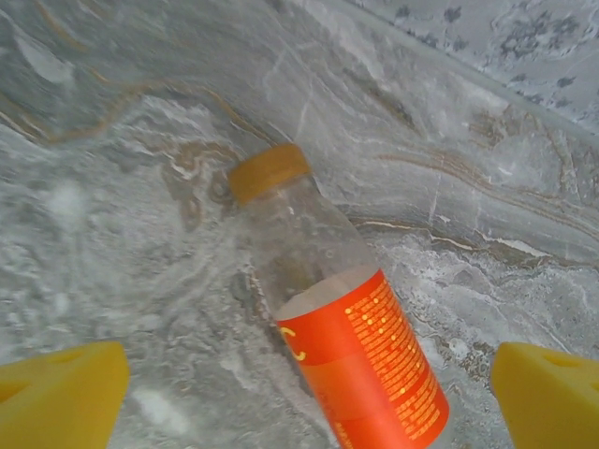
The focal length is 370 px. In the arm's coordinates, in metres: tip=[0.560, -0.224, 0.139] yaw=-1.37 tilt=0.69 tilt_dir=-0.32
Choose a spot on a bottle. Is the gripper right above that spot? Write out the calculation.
Bottle: pixel (355, 346)
Where the gripper would land: (228, 317)
Offset right in the image ≈ 0.043 m
Offset up in the image ≈ -0.008 m
Image right, in the arm's axes = (cos(yaw), sin(yaw)) = (cos(-1.37), sin(-1.37)) = (0.199, -0.980)
Image up, in the arm's axes = (-sin(yaw), cos(yaw)) = (0.980, 0.199)
Move = offset right * image right + offset up * image up = 0.043 * (0.199, -0.980) + (-0.008) * (0.980, 0.199) = (0.001, -0.044) m
Goal = tip + move = (0.560, -0.224) + (0.001, -0.044) = (0.561, -0.268) m
Length of the move = sqrt(0.001^2 + (-0.044)^2) = 0.044 m
Lined up (within 0.02 m)? 0.044 >= 0.02, so no
